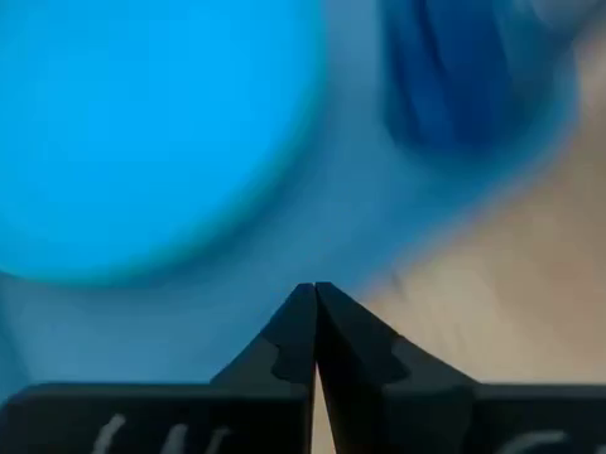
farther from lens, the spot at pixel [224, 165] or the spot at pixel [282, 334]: the spot at pixel [224, 165]
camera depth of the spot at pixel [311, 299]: 9.3 centimeters
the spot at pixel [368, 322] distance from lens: 8.1 centimeters
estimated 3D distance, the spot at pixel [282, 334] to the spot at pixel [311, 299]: 2.0 centimeters
